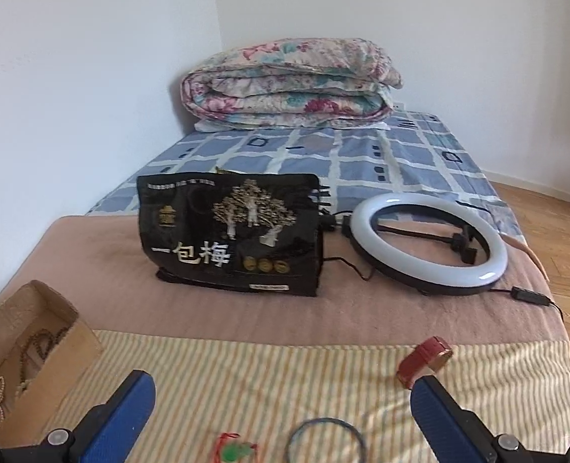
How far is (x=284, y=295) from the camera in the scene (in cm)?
37.8

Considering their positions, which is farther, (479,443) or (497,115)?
(497,115)

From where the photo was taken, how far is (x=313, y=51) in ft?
2.84

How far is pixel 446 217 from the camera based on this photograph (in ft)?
1.63

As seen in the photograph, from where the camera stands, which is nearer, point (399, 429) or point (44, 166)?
point (399, 429)

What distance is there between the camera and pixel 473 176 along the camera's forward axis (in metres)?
0.70

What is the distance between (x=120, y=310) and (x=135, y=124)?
70.7 centimetres

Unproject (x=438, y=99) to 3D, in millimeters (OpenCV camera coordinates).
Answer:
(728, -666, 1263)

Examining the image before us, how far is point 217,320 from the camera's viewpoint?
34.7 centimetres

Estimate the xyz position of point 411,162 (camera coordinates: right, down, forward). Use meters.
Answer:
(0.329, -0.189, 0.753)

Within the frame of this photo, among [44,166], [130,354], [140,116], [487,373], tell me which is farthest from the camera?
[140,116]

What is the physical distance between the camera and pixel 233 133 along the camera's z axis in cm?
103.6

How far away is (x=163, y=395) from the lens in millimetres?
263

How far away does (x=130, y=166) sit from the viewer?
2.804 feet

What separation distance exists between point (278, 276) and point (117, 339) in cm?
21.7

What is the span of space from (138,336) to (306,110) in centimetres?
89.3

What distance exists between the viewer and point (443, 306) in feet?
1.11

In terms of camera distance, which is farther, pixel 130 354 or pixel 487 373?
pixel 130 354

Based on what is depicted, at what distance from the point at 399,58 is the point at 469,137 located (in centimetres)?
52.3

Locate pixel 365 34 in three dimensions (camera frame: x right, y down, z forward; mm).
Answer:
(365, -925, 1179)

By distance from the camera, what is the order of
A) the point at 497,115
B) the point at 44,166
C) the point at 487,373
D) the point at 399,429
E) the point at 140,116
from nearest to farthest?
the point at 399,429 < the point at 487,373 < the point at 44,166 < the point at 140,116 < the point at 497,115

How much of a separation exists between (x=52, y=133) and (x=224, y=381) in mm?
688

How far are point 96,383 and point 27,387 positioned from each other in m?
0.09
